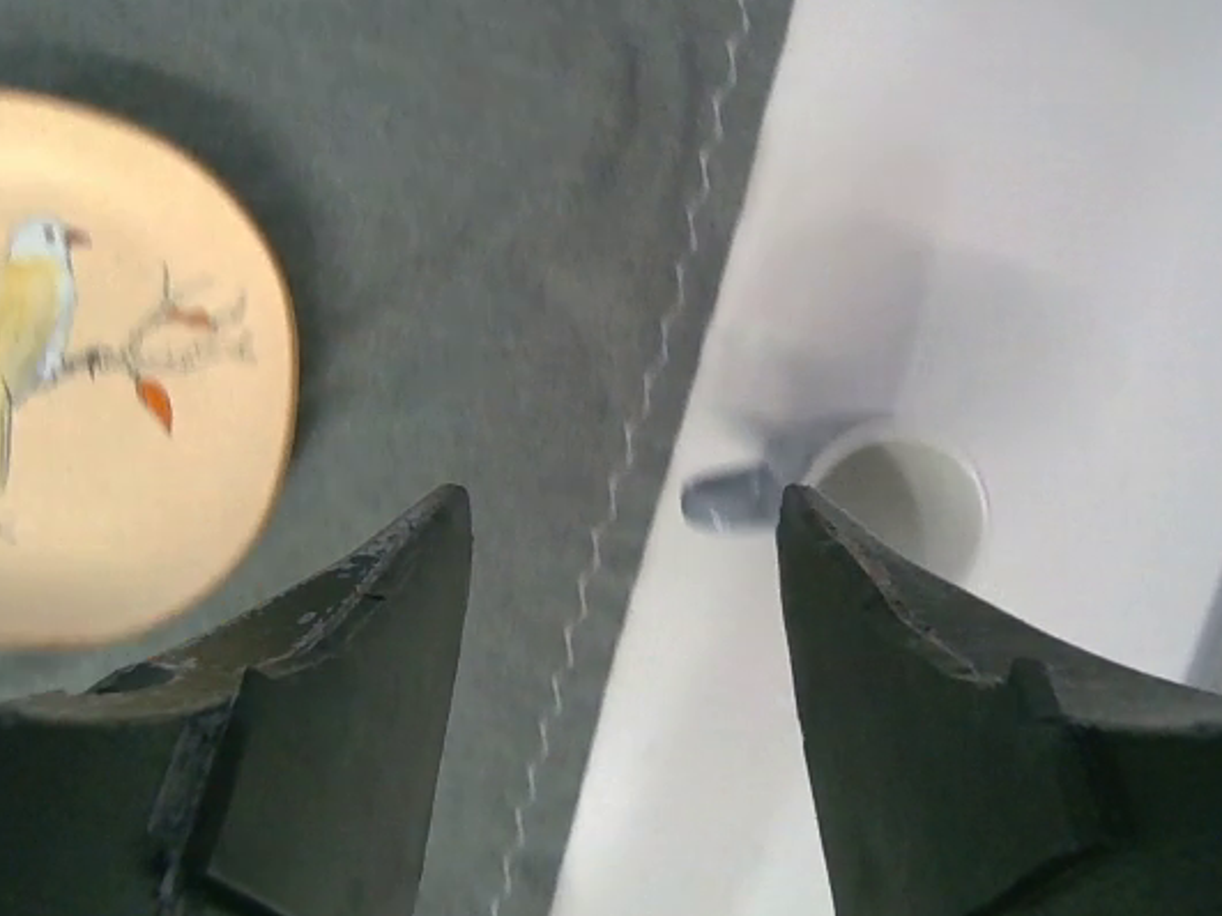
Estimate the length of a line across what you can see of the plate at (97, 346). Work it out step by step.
Physical size ~ 19.2 cm
Edge pixels: (93, 111), (93, 643)
Size in the image = 643 - 111 = 532 px
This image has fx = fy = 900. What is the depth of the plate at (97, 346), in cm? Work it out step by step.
Depth = focal length * physical size / size in the image = 900 * 19.2 / 532 = 32.5 cm
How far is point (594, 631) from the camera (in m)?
0.38
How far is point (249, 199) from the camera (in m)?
0.34
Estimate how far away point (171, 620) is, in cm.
35.7
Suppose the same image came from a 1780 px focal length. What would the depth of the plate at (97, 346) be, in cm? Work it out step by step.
Depth = focal length * physical size / size in the image = 1780 * 19.2 / 532 = 64.2 cm
